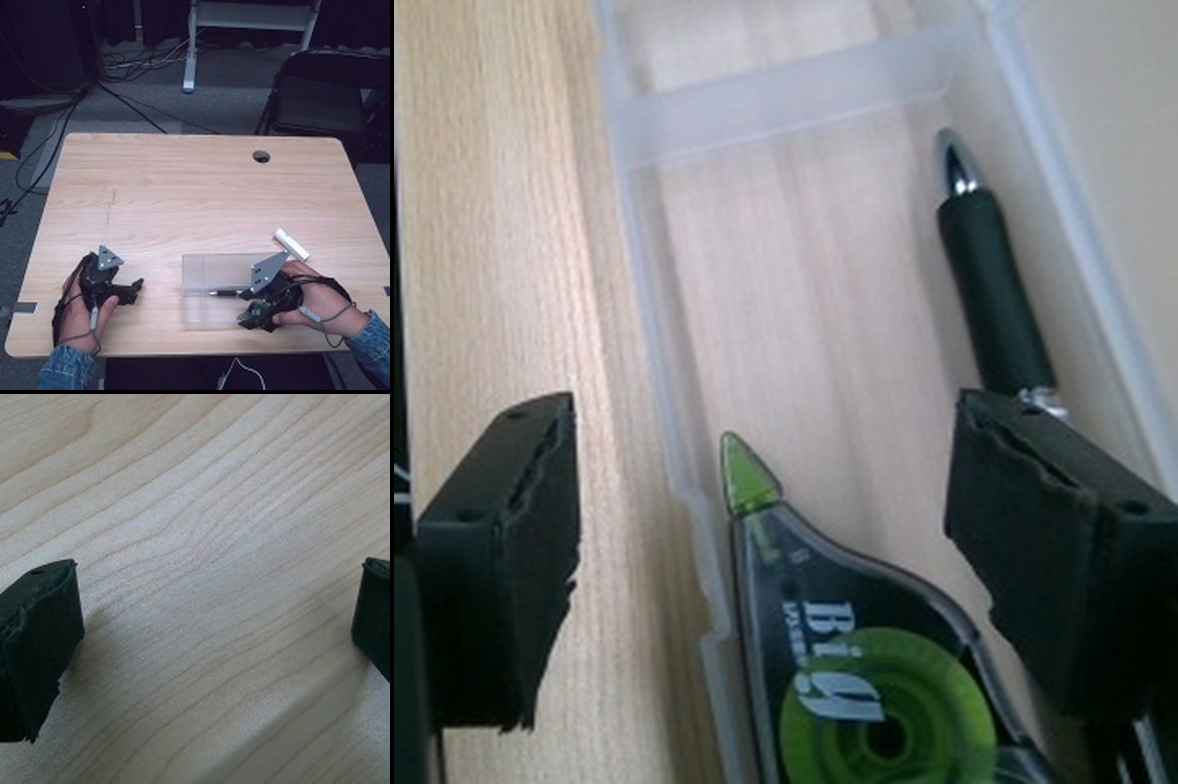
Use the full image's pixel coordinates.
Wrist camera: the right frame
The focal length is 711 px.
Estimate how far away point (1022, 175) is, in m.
0.141
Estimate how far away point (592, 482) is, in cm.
13.3
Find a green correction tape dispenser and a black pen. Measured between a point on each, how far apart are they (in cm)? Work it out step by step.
Green correction tape dispenser: at (853, 693), depth ≈ 10.4 cm
Black pen: at (996, 295), depth ≈ 12.3 cm
Gap in the image plane ≈ 6.8 cm
Depth gap = 12.3 − 10.4 = 1.9 cm
Distance = √(gap in the image plane² + depth gap²) = √(6.8² + 1.9²) = 7.1 cm
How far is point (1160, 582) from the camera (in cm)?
6.7
